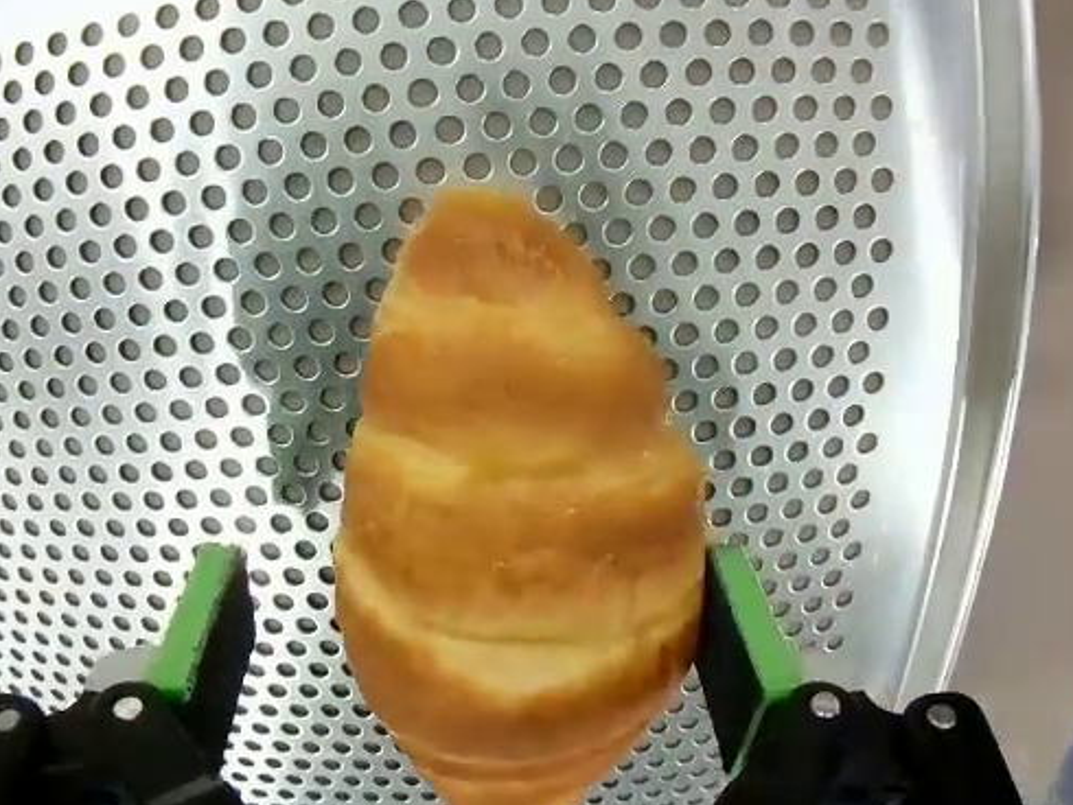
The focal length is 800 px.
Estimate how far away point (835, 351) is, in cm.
15.1
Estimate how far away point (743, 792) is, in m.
0.074
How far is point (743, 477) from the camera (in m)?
0.162
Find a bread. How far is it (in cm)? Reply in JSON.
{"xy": [511, 502], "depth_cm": 11.4}
